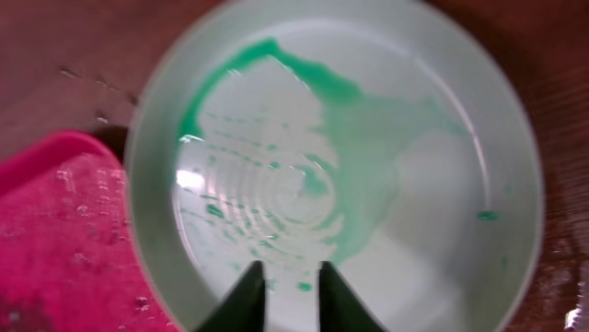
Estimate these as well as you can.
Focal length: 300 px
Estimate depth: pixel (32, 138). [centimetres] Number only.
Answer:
21.8
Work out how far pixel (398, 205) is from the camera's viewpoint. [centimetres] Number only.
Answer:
14.6
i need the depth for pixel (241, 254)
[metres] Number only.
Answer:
0.168
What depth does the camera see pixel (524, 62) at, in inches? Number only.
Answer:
5.1
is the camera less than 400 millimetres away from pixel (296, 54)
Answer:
yes
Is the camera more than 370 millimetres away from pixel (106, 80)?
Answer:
no
